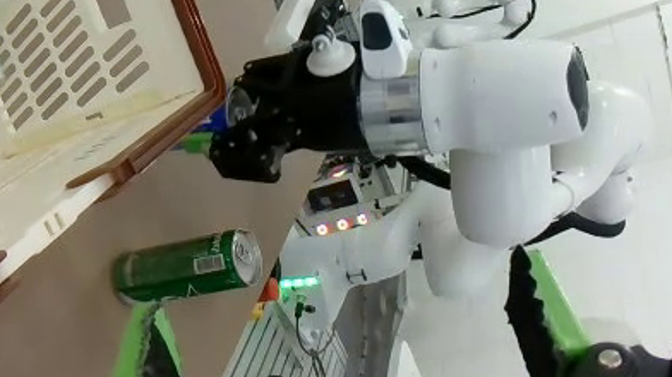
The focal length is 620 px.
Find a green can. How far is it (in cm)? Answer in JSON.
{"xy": [216, 263], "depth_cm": 50.6}
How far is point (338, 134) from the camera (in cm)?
52.6
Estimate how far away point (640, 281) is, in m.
3.257
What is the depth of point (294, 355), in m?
1.118
